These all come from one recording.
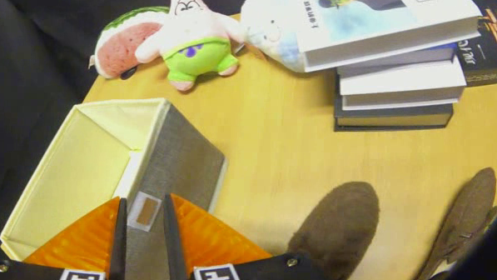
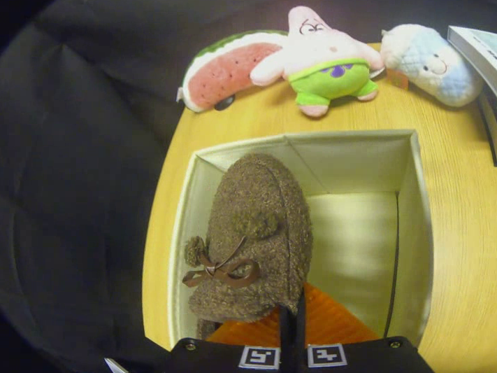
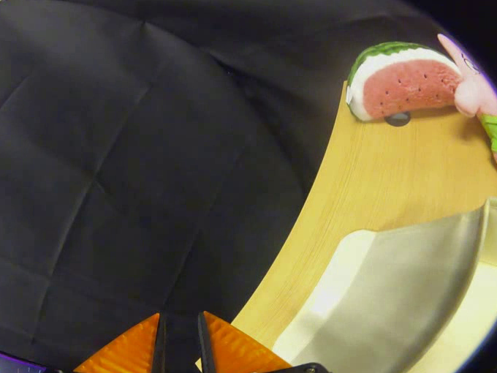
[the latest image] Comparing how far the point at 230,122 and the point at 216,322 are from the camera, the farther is the point at 230,122.
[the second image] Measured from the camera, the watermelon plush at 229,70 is 15 in away.
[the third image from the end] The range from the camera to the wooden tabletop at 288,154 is 15 in.
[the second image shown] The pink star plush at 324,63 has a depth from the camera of 10 in.
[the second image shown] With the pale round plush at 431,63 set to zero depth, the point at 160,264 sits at 11 in.
